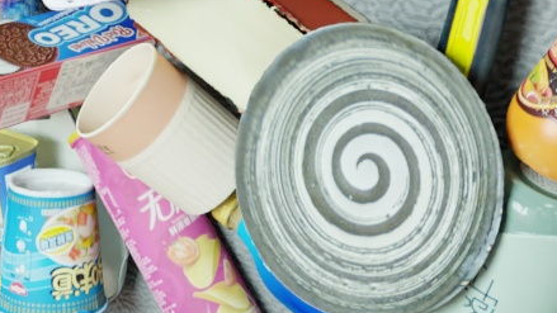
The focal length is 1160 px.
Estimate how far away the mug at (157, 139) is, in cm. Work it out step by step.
Endpoints: (95, 81), (235, 190)
Actual size ≈ 12.9 cm
Size in pixels = sqrt((235 - 95)^2 + (190 - 81)^2) = 177 px
Depth = focal length * actual size / size in pixels = 1160 * 12.9 / 177 = 84.5 cm
